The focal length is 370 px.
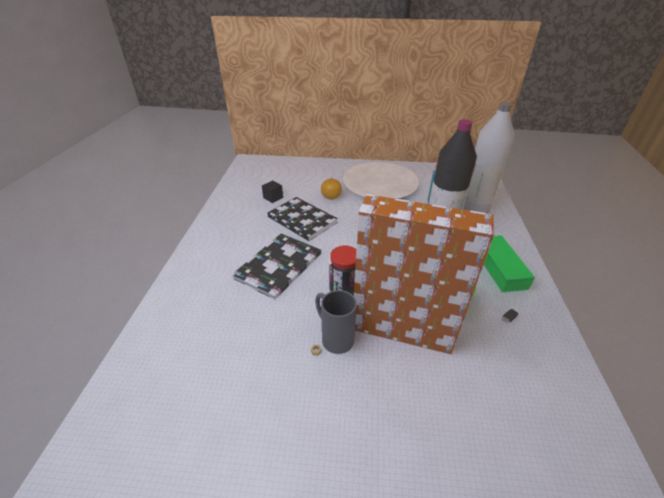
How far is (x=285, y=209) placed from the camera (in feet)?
3.58

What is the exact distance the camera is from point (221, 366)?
2.316ft

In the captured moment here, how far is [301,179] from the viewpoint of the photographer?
4.145 ft

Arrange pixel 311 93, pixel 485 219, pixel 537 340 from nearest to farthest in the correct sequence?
pixel 485 219 < pixel 537 340 < pixel 311 93

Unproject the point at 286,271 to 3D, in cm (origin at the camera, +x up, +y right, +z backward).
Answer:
(-5.4, -11.1, -88.9)

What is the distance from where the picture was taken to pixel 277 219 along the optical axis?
3.469ft

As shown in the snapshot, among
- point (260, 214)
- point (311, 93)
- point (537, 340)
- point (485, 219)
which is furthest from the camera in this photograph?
point (311, 93)

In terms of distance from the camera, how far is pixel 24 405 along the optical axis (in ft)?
5.22

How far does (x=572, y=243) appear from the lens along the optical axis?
2.45 m

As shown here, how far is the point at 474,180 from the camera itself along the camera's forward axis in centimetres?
104.0

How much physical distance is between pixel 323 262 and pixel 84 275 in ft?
6.36

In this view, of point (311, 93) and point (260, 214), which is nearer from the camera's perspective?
point (260, 214)

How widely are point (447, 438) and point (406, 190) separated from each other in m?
0.77

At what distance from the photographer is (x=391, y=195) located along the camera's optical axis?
1164 mm

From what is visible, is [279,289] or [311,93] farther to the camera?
[311,93]

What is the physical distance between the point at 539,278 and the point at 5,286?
8.846 ft

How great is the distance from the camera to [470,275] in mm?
595

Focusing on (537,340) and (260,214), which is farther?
(260,214)

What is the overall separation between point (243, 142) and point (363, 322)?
93.0cm

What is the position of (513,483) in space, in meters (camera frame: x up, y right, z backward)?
(-0.352, 0.273, -0.555)

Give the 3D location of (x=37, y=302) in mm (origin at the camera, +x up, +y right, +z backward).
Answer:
(-293, -1631, -2048)

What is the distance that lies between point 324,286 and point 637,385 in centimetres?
169.1

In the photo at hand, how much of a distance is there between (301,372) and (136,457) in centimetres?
29.1
